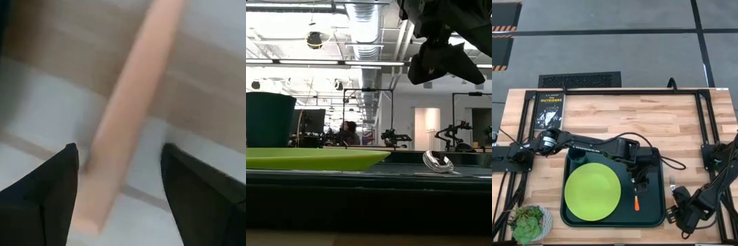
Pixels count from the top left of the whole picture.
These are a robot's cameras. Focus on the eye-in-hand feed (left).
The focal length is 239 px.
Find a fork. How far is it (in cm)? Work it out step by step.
Location: (133, 98)
Edges: (111, 96), (147, 109)
Size in the image = sqrt((147 - 111)^2 + (109 - 96)^2) = 38 px
Real size: about 1.7 cm
Distance = focal length * real size / size in the image = 239 * 1.7 / 38 = 10.7 cm
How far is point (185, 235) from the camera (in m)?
0.081
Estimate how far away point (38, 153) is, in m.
0.128
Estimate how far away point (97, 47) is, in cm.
10.1
